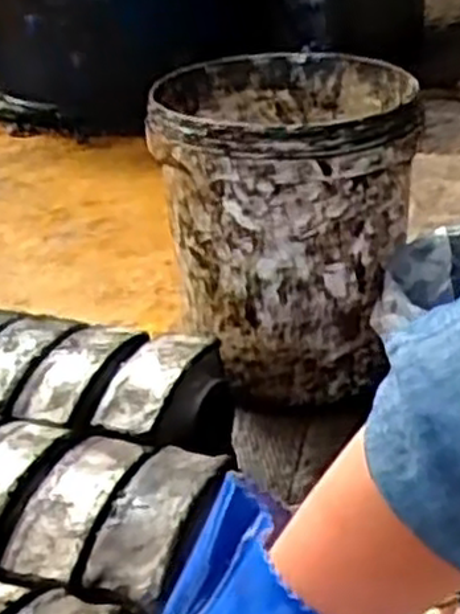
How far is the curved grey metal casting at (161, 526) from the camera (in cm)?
73.8
